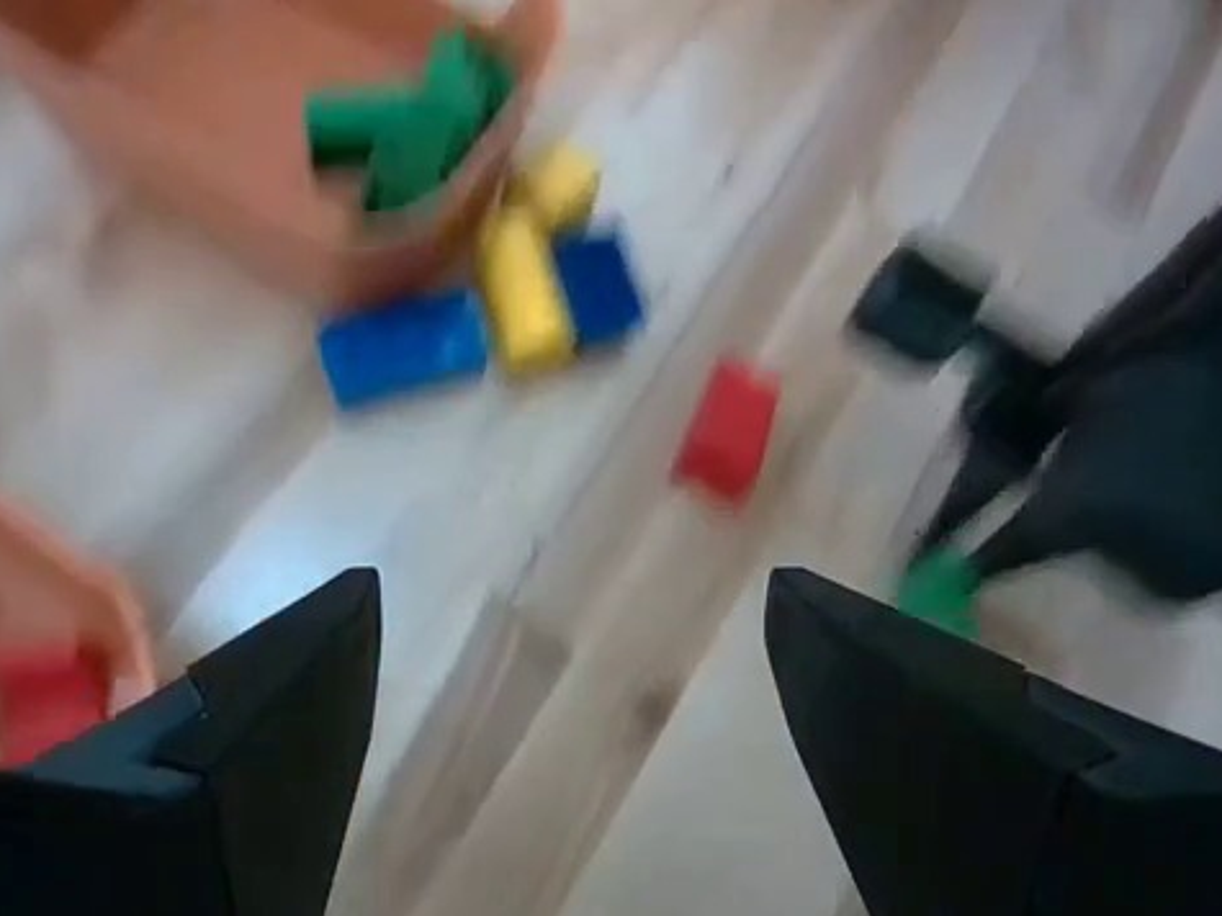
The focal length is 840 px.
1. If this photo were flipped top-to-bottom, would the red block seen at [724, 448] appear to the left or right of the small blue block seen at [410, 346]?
right
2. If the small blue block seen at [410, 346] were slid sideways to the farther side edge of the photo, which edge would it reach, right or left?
right
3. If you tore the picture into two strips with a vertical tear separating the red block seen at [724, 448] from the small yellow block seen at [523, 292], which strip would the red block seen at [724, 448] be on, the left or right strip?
right
